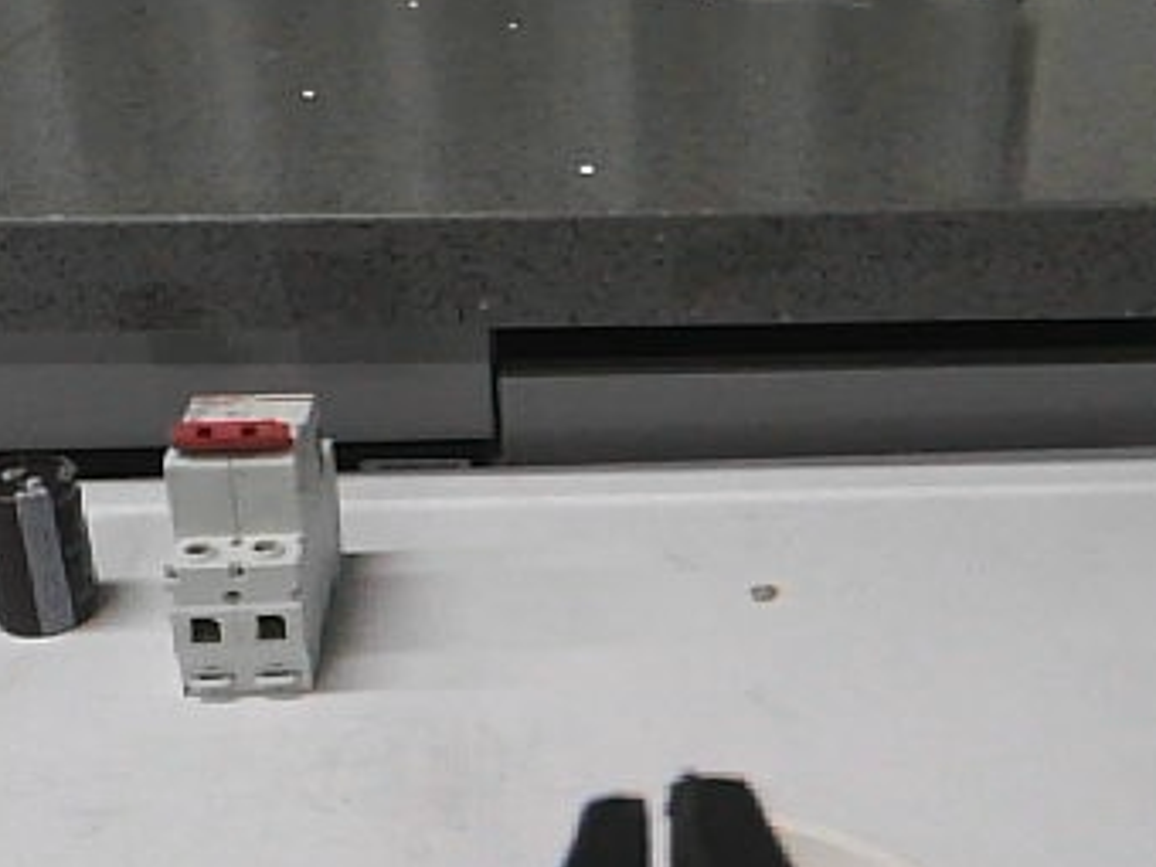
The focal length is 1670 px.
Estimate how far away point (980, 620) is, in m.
0.496
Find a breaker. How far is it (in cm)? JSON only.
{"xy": [246, 545], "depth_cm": 45.3}
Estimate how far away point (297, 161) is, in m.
0.595
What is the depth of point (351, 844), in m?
0.408
